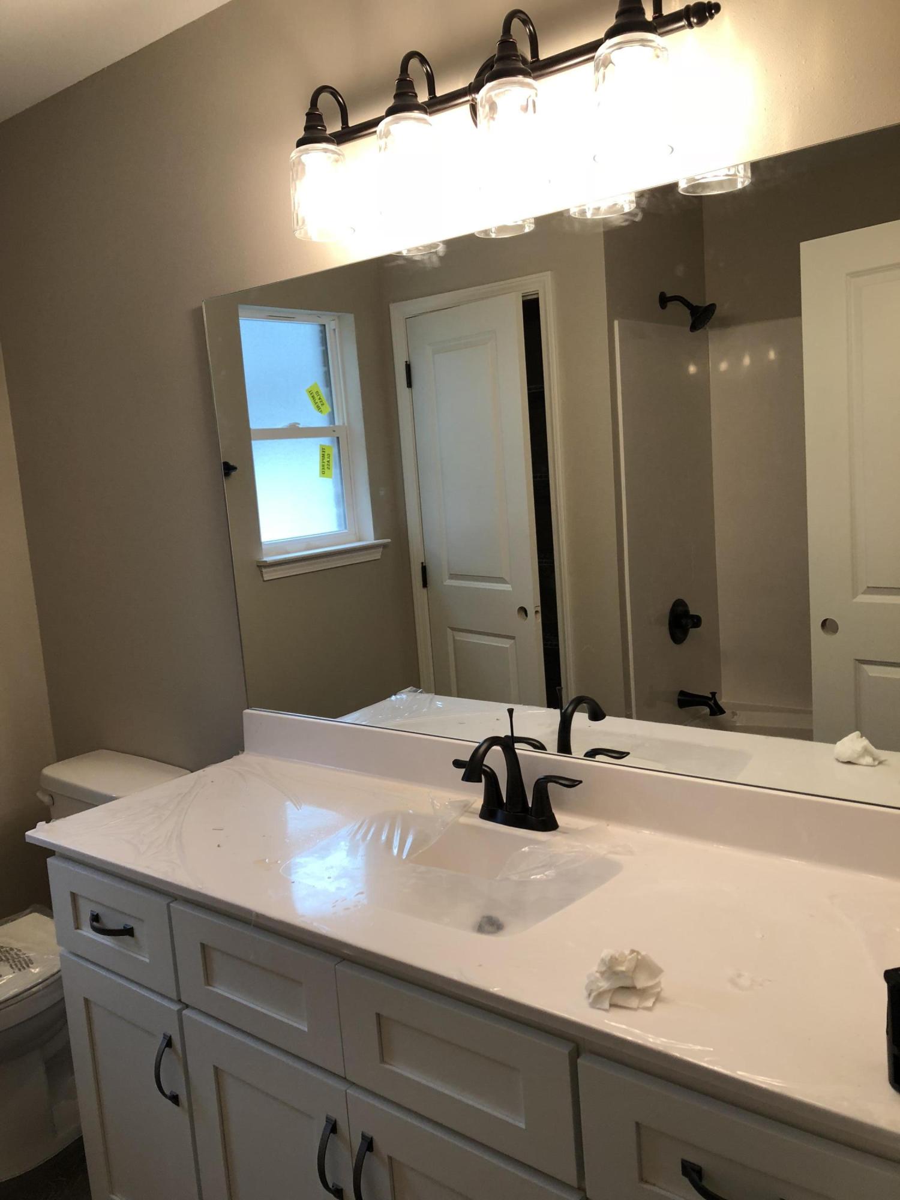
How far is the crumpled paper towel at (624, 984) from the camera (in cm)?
112.8
